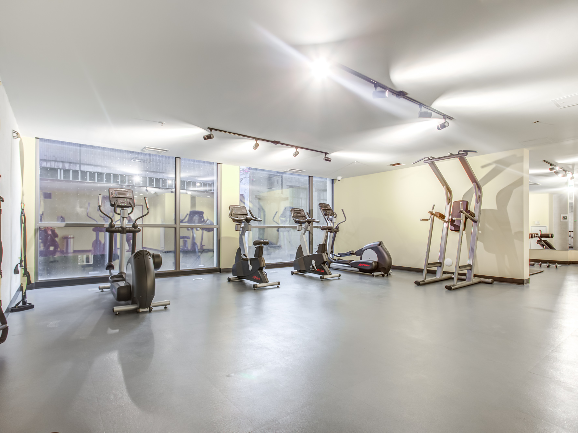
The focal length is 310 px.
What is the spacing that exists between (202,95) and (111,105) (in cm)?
127

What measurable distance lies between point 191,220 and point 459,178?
19.7 feet

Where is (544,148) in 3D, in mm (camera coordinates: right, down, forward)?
(4695, -1246, 5739)

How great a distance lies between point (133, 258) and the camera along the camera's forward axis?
12.9 feet

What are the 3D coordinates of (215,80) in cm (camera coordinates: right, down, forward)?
(-78, -144, 331)

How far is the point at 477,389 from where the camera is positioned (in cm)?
198

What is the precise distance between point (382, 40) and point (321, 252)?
188 inches

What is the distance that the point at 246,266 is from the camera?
593 cm

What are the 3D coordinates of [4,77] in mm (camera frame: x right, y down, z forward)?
(-2935, -1438, 3229)

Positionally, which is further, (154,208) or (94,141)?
(154,208)

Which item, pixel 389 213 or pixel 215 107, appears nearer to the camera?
pixel 215 107

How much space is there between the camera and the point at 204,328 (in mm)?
3219

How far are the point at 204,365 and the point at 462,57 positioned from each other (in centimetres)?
335

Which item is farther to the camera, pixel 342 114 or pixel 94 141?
pixel 94 141

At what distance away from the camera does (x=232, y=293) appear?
4989mm

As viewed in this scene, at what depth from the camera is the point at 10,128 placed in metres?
3.98

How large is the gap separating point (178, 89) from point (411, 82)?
8.31 feet

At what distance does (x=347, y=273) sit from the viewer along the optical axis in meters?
7.26

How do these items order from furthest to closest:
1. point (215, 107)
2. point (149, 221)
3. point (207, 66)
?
1. point (149, 221)
2. point (215, 107)
3. point (207, 66)

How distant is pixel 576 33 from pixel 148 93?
13.2 feet

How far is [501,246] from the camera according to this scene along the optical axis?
241 inches

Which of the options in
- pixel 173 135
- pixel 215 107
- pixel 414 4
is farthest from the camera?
pixel 173 135

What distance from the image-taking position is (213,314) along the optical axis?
3747 millimetres
